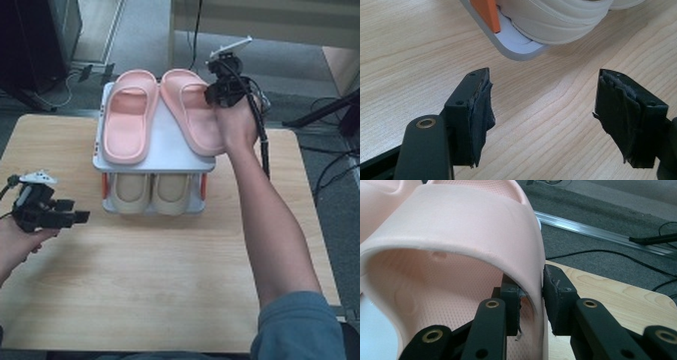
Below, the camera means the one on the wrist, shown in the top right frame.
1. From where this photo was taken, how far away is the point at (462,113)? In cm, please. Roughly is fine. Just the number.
7
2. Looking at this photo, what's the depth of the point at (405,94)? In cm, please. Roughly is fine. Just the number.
16
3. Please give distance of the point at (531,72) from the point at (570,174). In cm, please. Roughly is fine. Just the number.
9
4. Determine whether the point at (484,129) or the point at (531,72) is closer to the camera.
point at (484,129)
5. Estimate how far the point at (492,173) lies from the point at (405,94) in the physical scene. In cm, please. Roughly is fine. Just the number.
8
